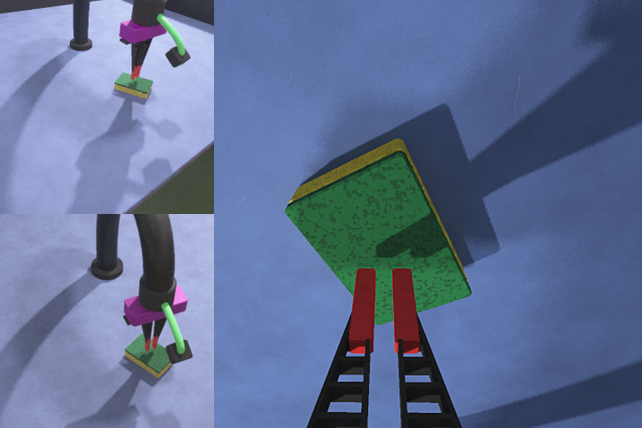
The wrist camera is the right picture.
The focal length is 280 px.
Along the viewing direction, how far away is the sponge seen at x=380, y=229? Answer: approx. 13.7 centimetres
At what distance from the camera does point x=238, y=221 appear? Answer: approx. 14.9 centimetres
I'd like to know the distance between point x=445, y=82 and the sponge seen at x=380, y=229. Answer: approx. 7.4 centimetres
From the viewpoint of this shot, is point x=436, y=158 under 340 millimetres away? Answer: yep
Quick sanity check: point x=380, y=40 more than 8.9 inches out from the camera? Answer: nope
